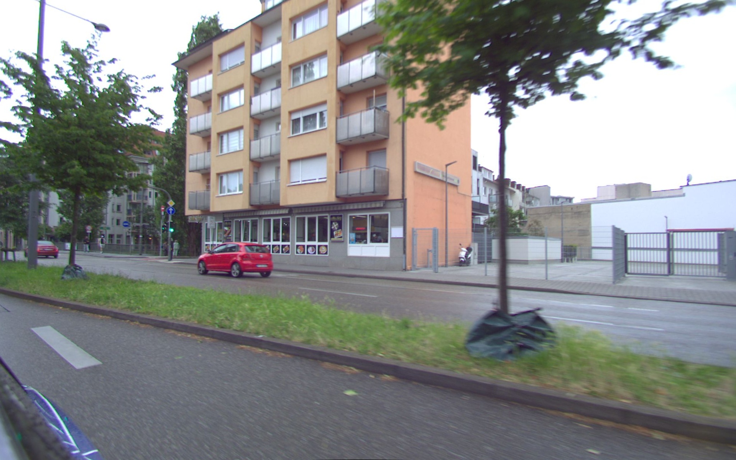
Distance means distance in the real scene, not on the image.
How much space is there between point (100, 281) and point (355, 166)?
13449 millimetres

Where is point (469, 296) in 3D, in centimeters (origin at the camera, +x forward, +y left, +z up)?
(1137, -317, -195)

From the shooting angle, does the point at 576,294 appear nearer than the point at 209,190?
Yes

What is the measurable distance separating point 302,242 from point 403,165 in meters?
8.91

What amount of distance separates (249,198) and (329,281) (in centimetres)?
1233

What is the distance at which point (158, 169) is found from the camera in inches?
1608

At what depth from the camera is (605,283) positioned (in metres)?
14.5

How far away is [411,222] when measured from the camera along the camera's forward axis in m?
19.8

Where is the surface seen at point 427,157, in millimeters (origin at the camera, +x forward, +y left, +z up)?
(21445, -3648, 3859)

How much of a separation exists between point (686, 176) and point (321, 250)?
56152 millimetres

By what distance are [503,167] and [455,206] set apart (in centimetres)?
2089

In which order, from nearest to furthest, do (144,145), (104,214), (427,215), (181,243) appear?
(144,145)
(427,215)
(181,243)
(104,214)

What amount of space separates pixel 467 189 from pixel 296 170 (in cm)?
1171

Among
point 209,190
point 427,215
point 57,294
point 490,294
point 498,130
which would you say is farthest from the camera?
point 209,190

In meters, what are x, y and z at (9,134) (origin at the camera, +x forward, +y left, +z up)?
(9.64, 8.89, 2.31)

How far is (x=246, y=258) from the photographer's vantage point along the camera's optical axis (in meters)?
15.1

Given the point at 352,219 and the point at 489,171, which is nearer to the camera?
the point at 352,219

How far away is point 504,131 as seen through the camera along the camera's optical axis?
4.28 meters

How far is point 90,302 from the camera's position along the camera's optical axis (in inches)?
313

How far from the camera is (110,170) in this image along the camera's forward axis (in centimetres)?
1143

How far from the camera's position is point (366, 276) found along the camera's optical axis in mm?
17751

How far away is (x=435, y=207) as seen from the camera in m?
22.2

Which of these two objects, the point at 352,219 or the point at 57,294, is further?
the point at 352,219
